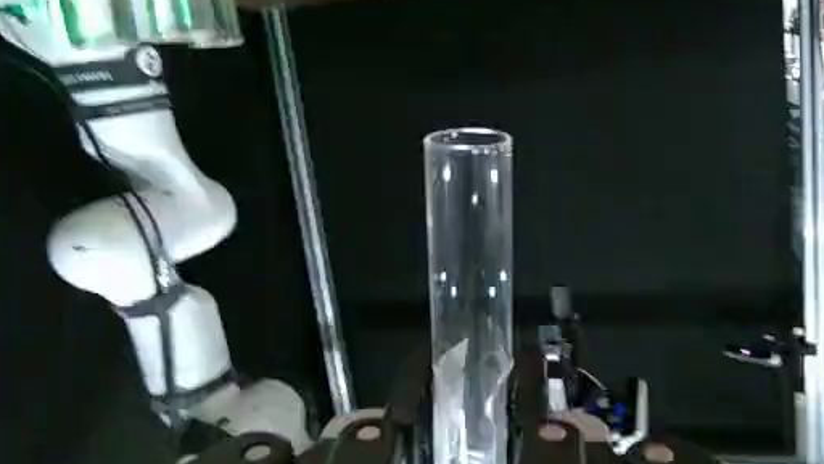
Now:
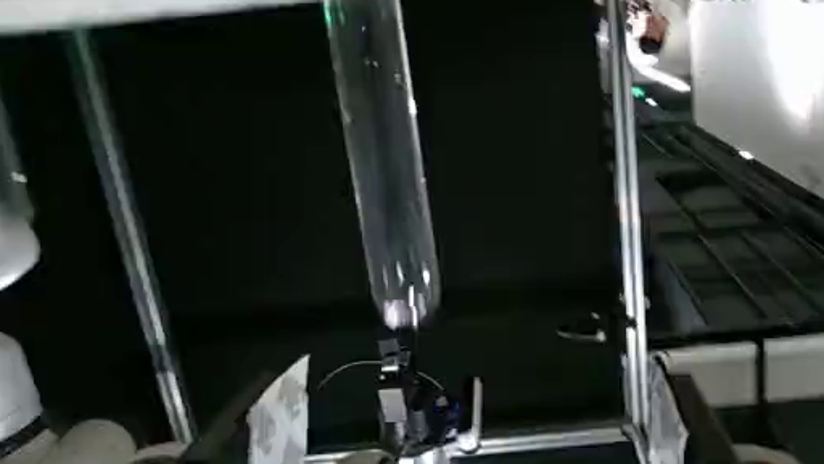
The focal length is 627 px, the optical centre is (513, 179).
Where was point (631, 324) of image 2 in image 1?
[811, 352]
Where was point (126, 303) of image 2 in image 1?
[302, 282]
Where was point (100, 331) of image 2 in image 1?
[280, 306]
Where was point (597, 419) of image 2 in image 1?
[768, 454]
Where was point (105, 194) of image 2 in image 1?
[291, 178]
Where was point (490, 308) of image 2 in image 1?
[650, 319]
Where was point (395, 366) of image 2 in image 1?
[556, 356]
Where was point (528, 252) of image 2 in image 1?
[696, 261]
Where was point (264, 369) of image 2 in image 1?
[421, 359]
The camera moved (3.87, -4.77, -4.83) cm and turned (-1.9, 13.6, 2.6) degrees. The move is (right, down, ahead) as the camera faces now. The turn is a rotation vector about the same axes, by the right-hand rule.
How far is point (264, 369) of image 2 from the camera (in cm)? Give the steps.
Same point in image 1: (421, 359)
Lens distortion: small
With the camera's turn undone = (421, 359) rotated by (1.9, -13.6, -2.6) degrees = (271, 355)
Disparity in y = 355 - 369 = -14 px
Pixels from centre = 355 - 179 = 176 px
Depth = (focal length * move down - pixels from centre * move ahead) / disparity = (627 * (-4.77) - 176 * (-4.83)) / (-14) = (-2990.79 - (-850.08)) / (-14) = -2140.71 / (-14) = 152.9 cm
